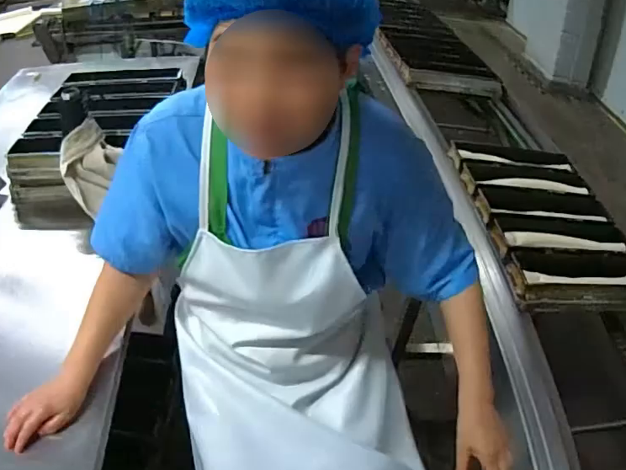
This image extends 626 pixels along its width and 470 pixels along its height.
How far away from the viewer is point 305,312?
2.528 ft

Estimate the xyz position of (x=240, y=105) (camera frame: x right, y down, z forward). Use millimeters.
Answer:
(-74, -137, 531)

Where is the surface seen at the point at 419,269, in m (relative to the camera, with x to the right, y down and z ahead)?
(0.168, 0.051, 0.801)

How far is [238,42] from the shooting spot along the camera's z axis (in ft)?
1.658

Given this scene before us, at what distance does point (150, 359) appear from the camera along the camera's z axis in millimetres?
1155

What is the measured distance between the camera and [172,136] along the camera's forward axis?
69.2cm

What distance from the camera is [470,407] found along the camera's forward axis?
758 mm

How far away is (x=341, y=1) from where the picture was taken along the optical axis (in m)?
0.480

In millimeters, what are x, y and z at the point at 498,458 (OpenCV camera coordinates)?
(300, 333, 712)

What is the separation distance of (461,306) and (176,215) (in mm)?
467

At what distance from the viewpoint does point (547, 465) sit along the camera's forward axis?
696mm

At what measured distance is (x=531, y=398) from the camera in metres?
0.797

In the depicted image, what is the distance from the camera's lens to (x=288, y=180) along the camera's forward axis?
68.9 centimetres
